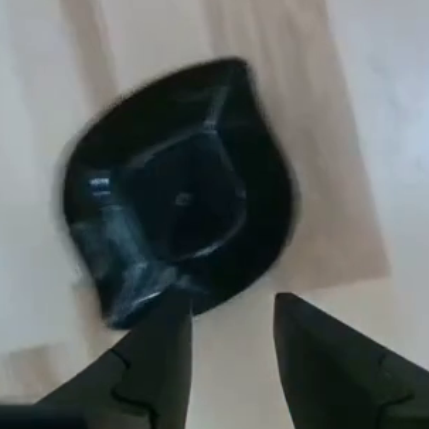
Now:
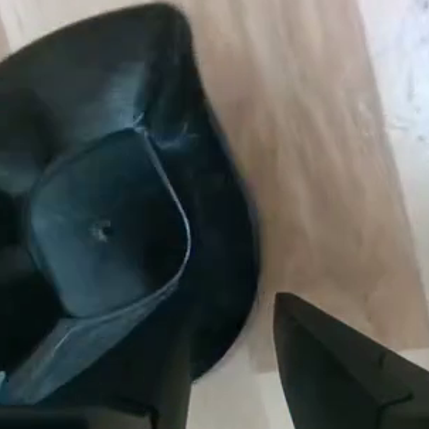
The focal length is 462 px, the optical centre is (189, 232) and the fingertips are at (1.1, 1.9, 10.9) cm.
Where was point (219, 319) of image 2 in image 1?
[248, 269]
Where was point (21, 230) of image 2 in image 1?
[128, 195]
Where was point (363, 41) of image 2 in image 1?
[345, 91]
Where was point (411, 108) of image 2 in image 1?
[373, 132]
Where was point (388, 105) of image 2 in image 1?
[361, 131]
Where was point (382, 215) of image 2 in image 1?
[356, 194]
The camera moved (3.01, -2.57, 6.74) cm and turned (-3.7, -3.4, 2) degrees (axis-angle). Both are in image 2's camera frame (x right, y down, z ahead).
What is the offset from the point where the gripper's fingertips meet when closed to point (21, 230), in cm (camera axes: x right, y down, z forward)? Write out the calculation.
Same point in image 1: (128, 195)
Lens distortion: small
Without the rotation = (128, 195) rotated by (3.7, 3.4, -2) degrees = (154, 167)
Parallax in x = 154 - 21 = 133 px
Pixels from centre = 154 - 189 = -35 px
Depth = (focal length * move right - pixels from centre * move ahead) / parallax = (462 * 3.01 - (-35) * 6.74) / 133 = (1390.62 - (-235.9)) / 133 = 1626.52 / 133 = 12.2 cm
Right of the camera = (x - centre x) * depth / focal length = (21 - 189) * 12.2 / 462 = -4.4 cm
Down from the camera = (y - centre y) * depth / focal length = (230 - 232) * 12.2 / 462 = -0.1 cm
From the fingertips = (right, down, depth) - fingertips = (-4.4, -0.1, 12.2) - (1.1, 1.9, 10.9) = (-5.5, -2.0, 1.3) cm
Between the fingers? no
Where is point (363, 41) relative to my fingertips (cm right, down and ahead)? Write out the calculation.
Same point in image 1: (345, 91)
Lens distortion: small, but there's too little parallax to triangulate reliably
Depth ≈ 11.1 cm
Right of the camera = (x - centre x) * depth / focal length = (363 - 189) * 11.1 / 462 = 4.2 cm
Down from the camera = (y - centre y) * depth / focal length = (41 - 232) * 11.1 / 462 = -4.6 cm
From the fingertips = (right, down, depth) - fingertips = (4.2, -4.6, 11.1) - (1.1, 1.9, 10.9) = (3.1, -6.5, 0.2) cm
Between the fingers? no
